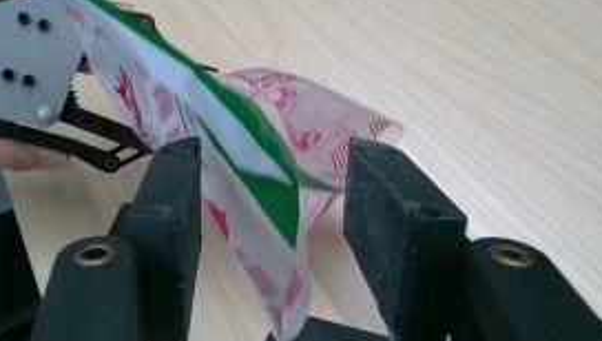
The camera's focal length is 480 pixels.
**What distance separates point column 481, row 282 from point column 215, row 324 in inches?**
9.6

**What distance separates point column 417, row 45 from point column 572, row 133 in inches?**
5.0

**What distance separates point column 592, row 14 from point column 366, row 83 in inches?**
7.7

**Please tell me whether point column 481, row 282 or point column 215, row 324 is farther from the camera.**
point column 215, row 324

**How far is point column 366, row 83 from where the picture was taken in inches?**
15.1

